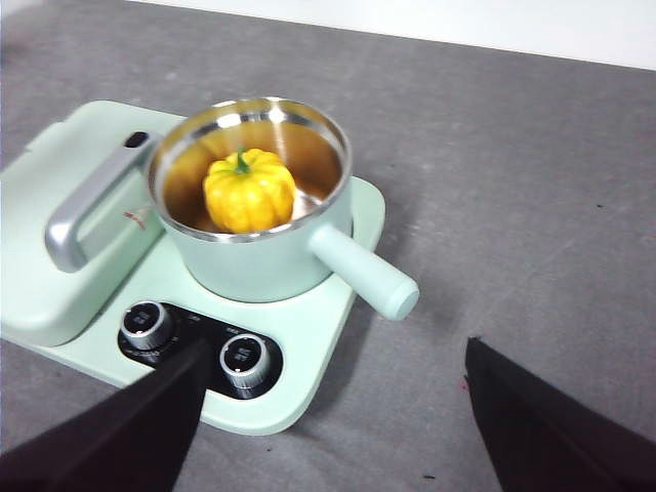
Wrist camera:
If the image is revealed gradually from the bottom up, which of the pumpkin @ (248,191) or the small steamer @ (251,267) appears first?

the small steamer

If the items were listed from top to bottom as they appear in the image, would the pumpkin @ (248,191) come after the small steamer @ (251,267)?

no

